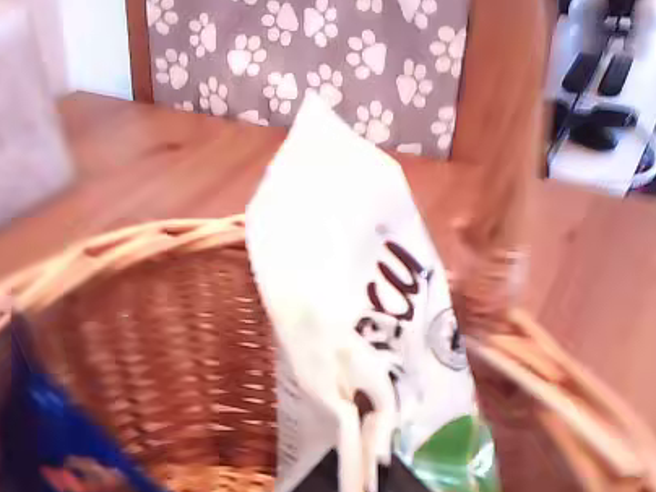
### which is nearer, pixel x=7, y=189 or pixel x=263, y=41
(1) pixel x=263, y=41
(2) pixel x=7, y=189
(2) pixel x=7, y=189

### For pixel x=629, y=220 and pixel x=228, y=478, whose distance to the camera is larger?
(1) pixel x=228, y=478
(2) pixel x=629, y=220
(2) pixel x=629, y=220

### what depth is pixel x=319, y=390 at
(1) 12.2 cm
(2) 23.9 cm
(1) 12.2 cm

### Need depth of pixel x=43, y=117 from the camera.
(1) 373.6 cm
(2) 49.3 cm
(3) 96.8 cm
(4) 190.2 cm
(2) 49.3 cm

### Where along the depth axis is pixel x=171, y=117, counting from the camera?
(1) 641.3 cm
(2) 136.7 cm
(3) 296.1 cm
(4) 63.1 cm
(4) 63.1 cm

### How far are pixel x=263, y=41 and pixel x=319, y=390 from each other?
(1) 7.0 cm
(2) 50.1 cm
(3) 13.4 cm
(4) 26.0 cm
(2) 50.1 cm

